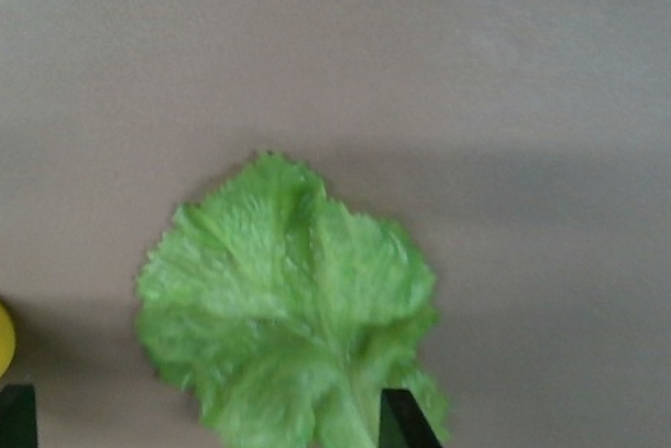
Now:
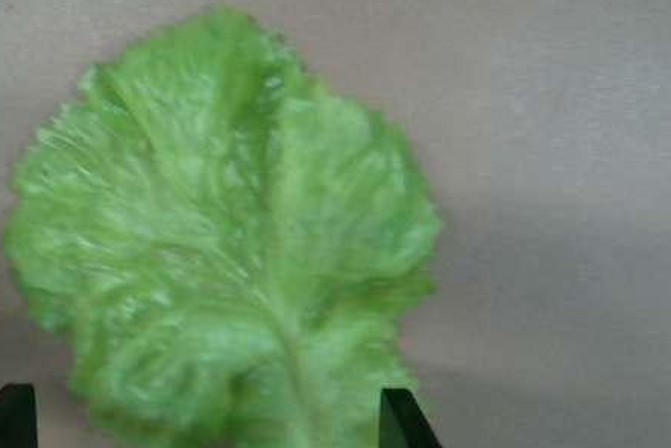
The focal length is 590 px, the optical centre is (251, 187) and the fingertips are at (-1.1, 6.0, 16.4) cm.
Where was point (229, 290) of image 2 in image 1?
[300, 342]
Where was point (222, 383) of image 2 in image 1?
[308, 406]
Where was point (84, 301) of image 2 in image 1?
[200, 365]
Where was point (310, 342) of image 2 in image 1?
[359, 367]
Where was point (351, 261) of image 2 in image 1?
[379, 313]
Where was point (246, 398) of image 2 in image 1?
[325, 413]
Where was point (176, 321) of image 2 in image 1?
[268, 369]
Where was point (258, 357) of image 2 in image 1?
[328, 384]
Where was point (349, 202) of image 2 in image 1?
[373, 277]
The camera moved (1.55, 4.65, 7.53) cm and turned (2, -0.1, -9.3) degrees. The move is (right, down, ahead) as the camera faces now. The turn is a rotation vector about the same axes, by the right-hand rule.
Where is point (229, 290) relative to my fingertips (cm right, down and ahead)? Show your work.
Match in image 1: (300, 342)
Lens distortion: small
With the camera's turn undone = (300, 342) rotated by (-2, 0.1, 9.3) degrees = (274, 370)
Shift in y = 370 − 290 = 80 px
Pixels from centre = 370 − 187 = 183 px
Depth = (focal length × move down − pixels from centre × move ahead) ÷ shift = (590 × 4.65 − 183 × 7.53) ÷ 80 = (2743.5 − 1377.99) ÷ 80 = 1365.51 ÷ 80 = 17.1 cm
Right of the camera = (x − centre x) × depth ÷ focal length = (229 − 251) × 17.1 ÷ 590 = -0.6 cm
Down from the camera = (y − centre y) × depth ÷ focal length = (290 − 187) × 17.1 ÷ 590 = 3.0 cm
From the fingertips = (right, down, depth) − fingertips = (-0.6, 3.0, 17.1) − (-1.1, 6.0, 16.4) = (0.5, -3.0, 0.7) cm
Would the fingertips close on that exact spot? no
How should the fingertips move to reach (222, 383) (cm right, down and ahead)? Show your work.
Match in image 1: (308, 406)
Lens distortion: small
With the camera's turn undone = (308, 406) rotated by (-2, 0.1, 9.3) degrees = (272, 436)
Shift in y = 436 − 383 = 53 px
Pixels from centre = 436 − 187 = 249 px
Depth = (focal length × move down − pixels from centre × move ahead) ÷ shift = (590 × 4.65 − 249 × 7.53) ÷ 53 = (2743.5 − 1874.97) ÷ 53 = 868.53 ÷ 53 = 16.4 cm
Right of the camera = (x − centre x) × depth ÷ focal length = (222 − 251) × 16.4 ÷ 590 = -0.8 cm
Down from the camera = (y − centre y) × depth ÷ focal length = (383 − 187) × 16.4 ÷ 590 = 5.4 cm
From the fingertips = (right, down, depth) − fingertips = (-0.8, 5.4, 16.4) − (-1.1, 6.0, 16.4) = (0.3, -0.6, 0.0) cm
Would the fingertips close on that exact spot? yes
